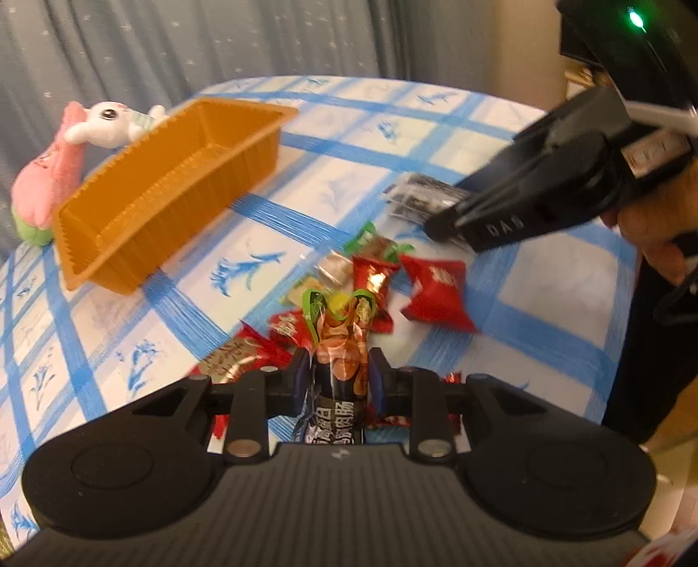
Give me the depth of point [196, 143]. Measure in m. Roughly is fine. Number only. 0.40
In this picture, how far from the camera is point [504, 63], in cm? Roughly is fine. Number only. 118
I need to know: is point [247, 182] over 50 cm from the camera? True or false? false
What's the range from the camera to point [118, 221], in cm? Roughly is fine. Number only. 35
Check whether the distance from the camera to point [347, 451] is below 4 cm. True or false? false
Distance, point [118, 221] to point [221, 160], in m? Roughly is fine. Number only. 0.21
